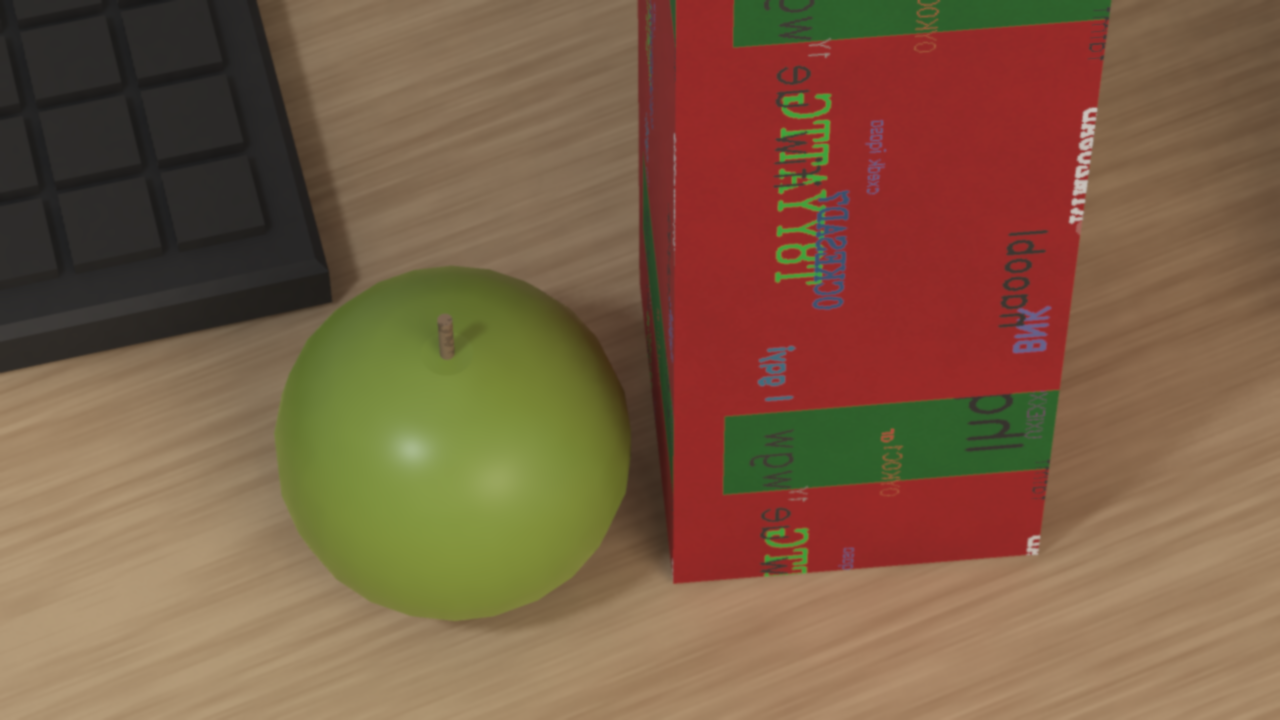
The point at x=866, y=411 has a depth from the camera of 77.7 centimeters.
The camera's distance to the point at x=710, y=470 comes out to 78.9 centimeters.
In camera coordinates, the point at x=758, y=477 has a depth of 79.2 centimeters.
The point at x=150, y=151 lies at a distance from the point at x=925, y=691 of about 17.5 centimeters.
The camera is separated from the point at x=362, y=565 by 78.5 centimeters.
